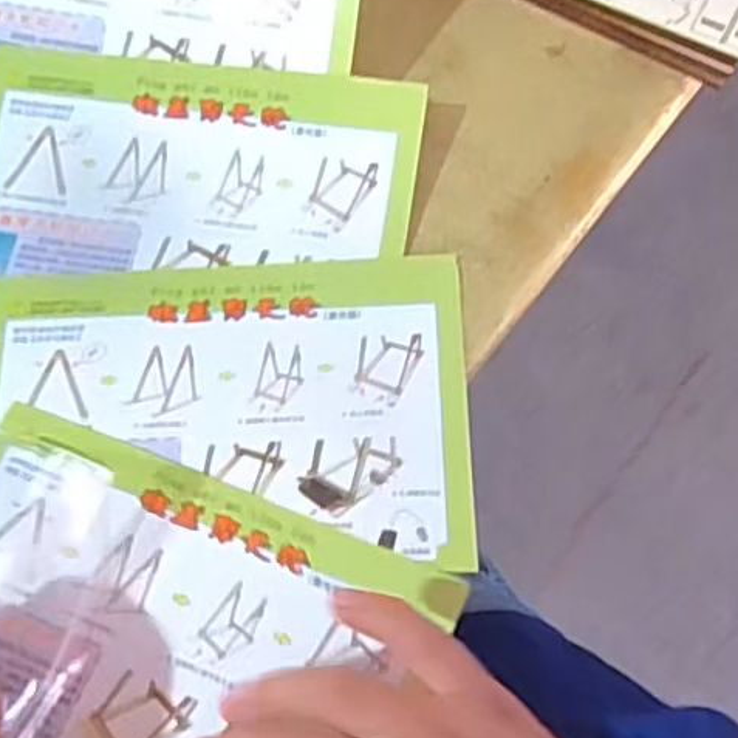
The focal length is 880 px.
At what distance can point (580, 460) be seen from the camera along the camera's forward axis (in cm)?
110.3

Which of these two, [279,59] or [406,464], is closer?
[406,464]

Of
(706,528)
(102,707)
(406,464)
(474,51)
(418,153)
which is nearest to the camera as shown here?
(102,707)

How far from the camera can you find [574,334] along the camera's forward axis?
114.4cm

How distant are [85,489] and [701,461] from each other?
91.5cm

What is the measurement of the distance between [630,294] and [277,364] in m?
0.87

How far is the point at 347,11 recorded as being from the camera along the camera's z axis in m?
0.42

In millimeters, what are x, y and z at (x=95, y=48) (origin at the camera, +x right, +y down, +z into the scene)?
(-129, -149, 445)

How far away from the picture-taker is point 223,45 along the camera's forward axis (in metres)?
0.43

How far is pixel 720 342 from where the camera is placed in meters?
1.14

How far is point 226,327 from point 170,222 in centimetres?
6.1

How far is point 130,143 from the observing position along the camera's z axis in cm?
43.3

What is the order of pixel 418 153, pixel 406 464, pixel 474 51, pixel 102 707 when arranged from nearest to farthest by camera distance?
1. pixel 102 707
2. pixel 406 464
3. pixel 418 153
4. pixel 474 51

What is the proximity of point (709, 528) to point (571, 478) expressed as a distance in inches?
7.12

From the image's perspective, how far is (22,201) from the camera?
42.8 centimetres

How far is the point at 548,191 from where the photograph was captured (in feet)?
1.37

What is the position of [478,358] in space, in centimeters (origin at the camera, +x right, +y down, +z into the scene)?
(4.8, -0.3, 38.3)

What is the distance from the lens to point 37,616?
0.34 meters

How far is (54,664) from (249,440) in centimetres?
11.6

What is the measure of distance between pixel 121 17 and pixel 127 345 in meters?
0.16

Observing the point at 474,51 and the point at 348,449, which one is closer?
the point at 348,449

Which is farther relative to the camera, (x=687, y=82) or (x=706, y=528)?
(x=706, y=528)

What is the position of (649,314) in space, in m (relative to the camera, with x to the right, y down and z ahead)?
(0.370, -0.067, 1.154)
